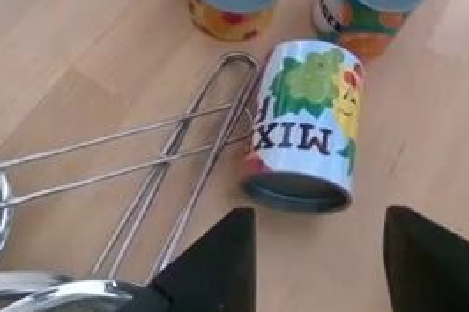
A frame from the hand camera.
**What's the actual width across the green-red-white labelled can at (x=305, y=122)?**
59 mm

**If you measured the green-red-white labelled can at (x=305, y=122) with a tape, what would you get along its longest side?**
103 mm

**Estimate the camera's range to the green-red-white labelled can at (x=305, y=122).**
307 mm

